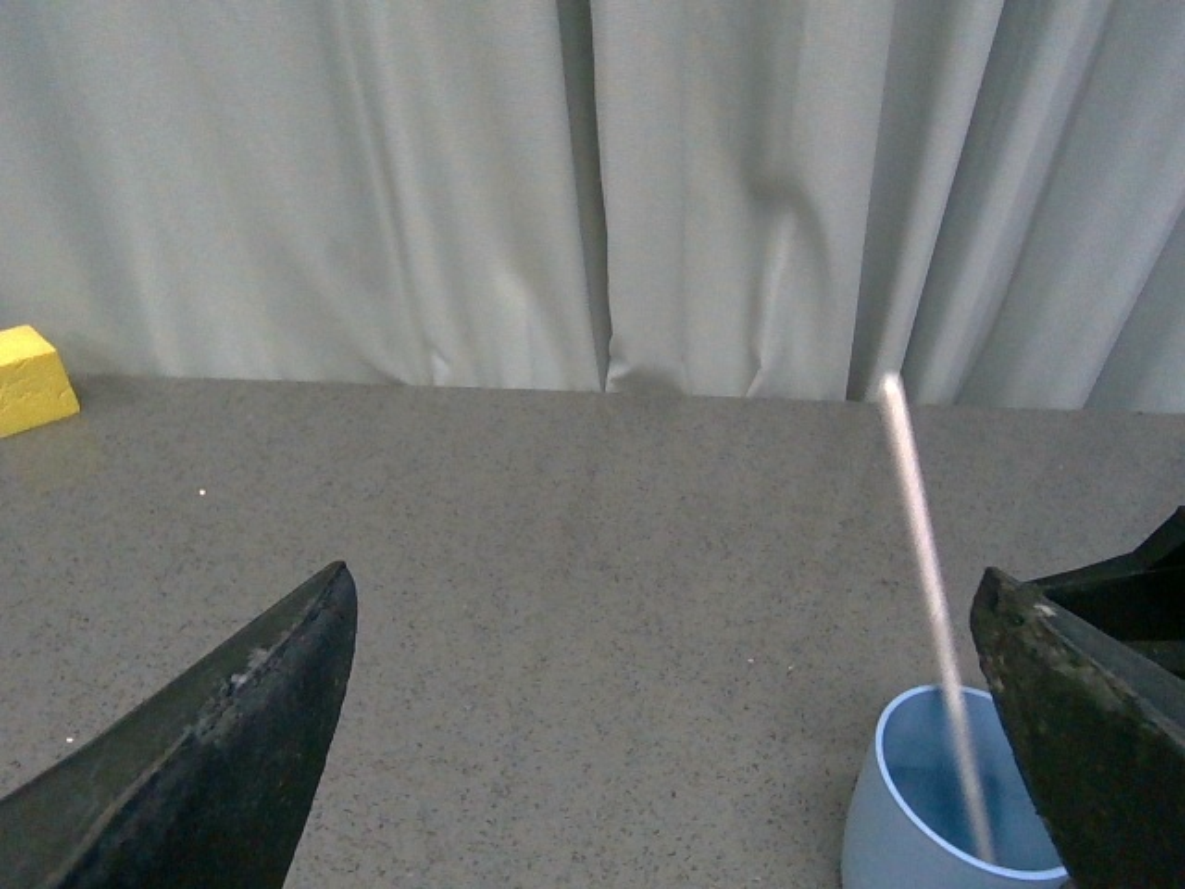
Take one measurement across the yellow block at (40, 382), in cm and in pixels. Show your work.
True span: about 7.3 cm
Endpoints: (40, 336), (40, 425)
Span in the image = 425 - 336 = 89 px
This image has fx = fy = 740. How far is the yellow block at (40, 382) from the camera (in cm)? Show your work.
Depth = focal length * true span / span in the image = 740 * 7.3 / 89 = 60.7 cm
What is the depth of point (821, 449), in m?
0.64
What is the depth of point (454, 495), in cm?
55.8
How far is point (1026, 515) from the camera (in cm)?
58.2
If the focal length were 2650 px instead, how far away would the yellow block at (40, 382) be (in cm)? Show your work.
Depth = focal length * true span / span in the image = 2650 * 7.3 / 89 = 217.4 cm
